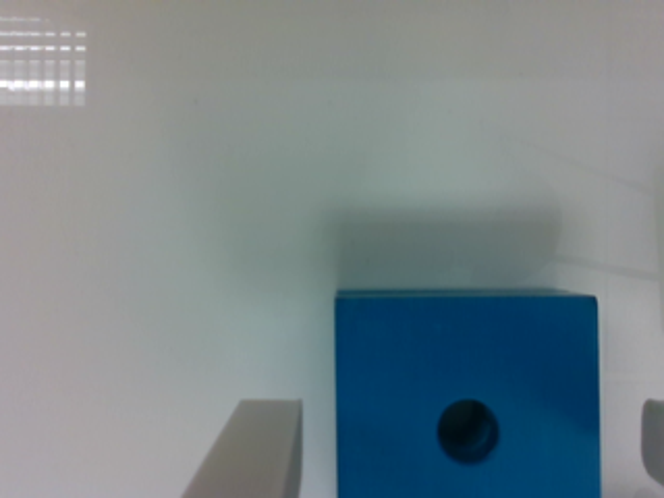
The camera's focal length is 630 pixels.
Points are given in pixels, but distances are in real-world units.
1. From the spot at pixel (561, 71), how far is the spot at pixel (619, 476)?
approx. 12.4 cm
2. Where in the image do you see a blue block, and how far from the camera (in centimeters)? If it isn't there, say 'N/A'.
(467, 395), 16.9 cm
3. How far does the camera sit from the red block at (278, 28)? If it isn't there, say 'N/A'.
N/A
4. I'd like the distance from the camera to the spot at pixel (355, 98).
approx. 19.5 cm
